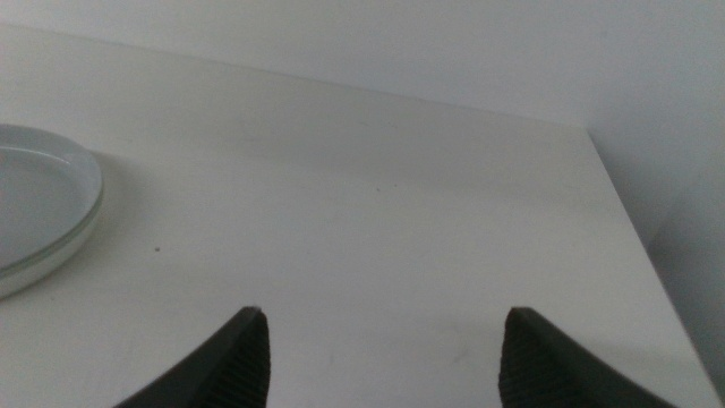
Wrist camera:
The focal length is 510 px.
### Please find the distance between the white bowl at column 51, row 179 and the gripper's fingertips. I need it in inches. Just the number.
14.1

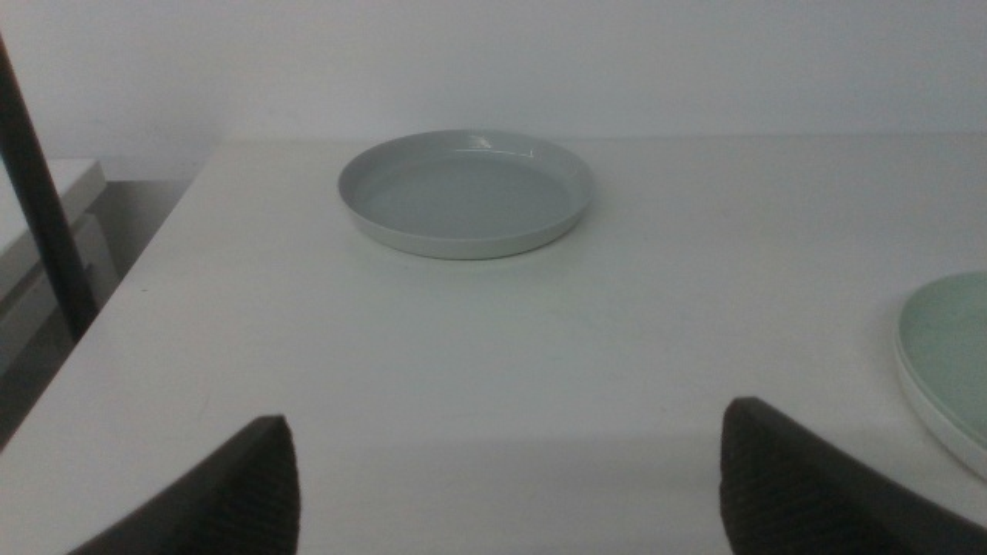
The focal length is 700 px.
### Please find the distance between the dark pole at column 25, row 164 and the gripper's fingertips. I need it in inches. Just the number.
14.0

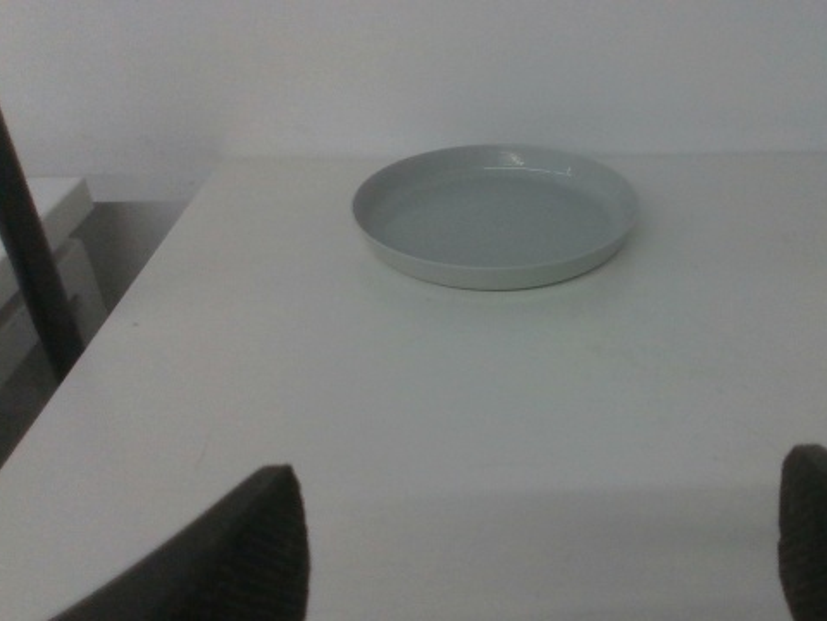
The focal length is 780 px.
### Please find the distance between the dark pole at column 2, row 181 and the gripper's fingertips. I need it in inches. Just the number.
14.0

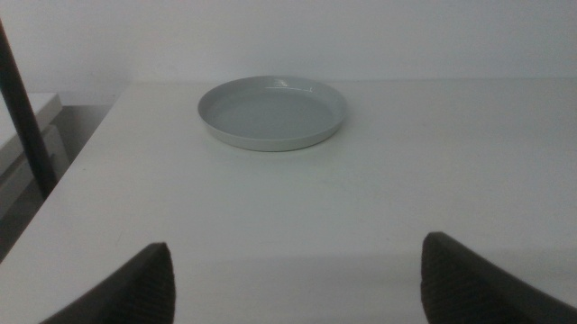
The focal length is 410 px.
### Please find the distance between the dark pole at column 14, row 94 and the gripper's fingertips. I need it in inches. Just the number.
14.0

